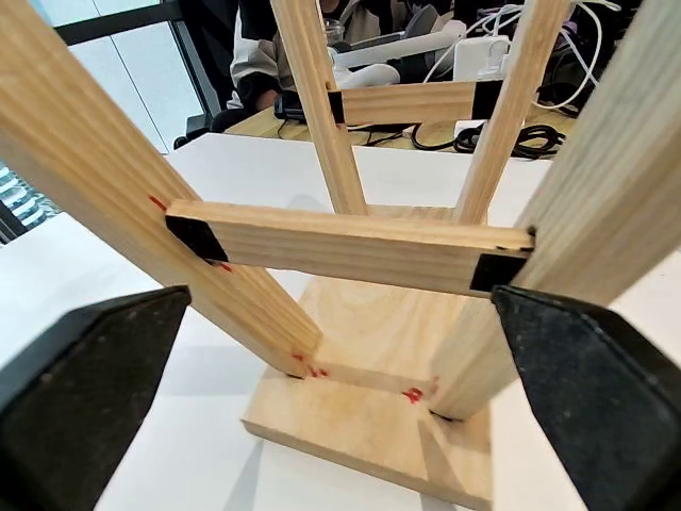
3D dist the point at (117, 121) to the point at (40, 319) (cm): 34.3
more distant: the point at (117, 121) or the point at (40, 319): point at (40, 319)
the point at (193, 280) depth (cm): 12.8
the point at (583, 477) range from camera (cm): 6.0
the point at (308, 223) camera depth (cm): 10.1
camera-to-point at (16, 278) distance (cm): 38.7
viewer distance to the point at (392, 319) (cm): 23.3
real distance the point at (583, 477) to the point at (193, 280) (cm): 12.9
